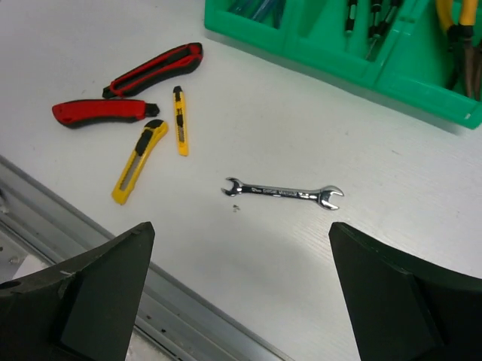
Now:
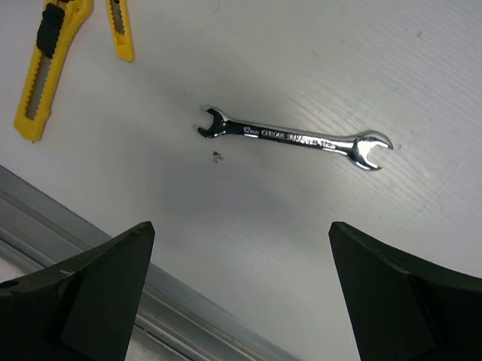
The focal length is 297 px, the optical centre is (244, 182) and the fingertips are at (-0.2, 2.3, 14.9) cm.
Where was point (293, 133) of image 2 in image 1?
[282, 190]
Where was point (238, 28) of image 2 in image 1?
[248, 136]
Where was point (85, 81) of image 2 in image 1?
[158, 168]
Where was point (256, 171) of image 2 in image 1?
[260, 215]
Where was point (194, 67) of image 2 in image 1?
[223, 157]
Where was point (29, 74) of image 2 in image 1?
[127, 165]
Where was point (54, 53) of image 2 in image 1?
[143, 153]
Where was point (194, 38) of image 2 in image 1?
[223, 142]
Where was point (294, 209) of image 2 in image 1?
[286, 240]
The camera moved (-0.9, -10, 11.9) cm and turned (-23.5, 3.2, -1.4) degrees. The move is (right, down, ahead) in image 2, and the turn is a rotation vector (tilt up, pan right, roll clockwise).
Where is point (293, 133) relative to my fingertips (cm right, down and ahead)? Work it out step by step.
Match in image 1: (282, 190)
Lens distortion: small
Without the rotation = (282, 190) rotated by (23.5, -3.2, 1.4) degrees = (269, 63)
Disparity in y = 63 − 133 = -70 px
Pixels from centre = 63 − 182 = -119 px
Depth = (focal length × move down − pixels from centre × move ahead) ÷ disparity = (297 × (-10) − (-119) × 11.9) ÷ (-70) = (-2970 − (-1416.1)) ÷ (-70) = -1553.9 ÷ (-70) = 22.2 cm
Right of the camera = (x − centre x) × depth ÷ focal length = (293 − 244) × 22.2 ÷ 297 = 3.7 cm
Down from the camera = (y − centre y) × depth ÷ focal length = (133 − 182) × 22.2 ÷ 297 = -3.7 cm
From the fingertips = (right, down, depth) − fingertips = (3.7, -3.7, 22.2) − (-0.2, 2.3, 14.9) = (3.9, -6.0, 7.3) cm
Between the fingers? no
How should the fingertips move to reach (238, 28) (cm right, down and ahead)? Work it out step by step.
Match in image 1: (248, 136)
Lens distortion: small
Without the rotation = (248, 136) rotated by (23.5, -3.2, 1.4) degrees = (233, -6)
Disparity in y = -6 − 28 = -34 px
Pixels from centre = -6 − 182 = -188 px
Depth = (focal length × move down − pixels from centre × move ahead) ÷ disparity = (297 × (-10) − (-188) × 11.9) ÷ (-34) = (-2970 − (-2237.2)) ÷ (-34) = -732.8 ÷ (-34) = 21.6 cm
Right of the camera ≈ -0.5 cm
Down from the camera ≈ -11.4 cm
From the fingertips = (right, down, depth) − fingertips = (-0.5, -11.4, 21.6) − (-0.2, 2.3, 14.9) = (-0.3, -13.7, 6.7) cm
Between the fingers? no
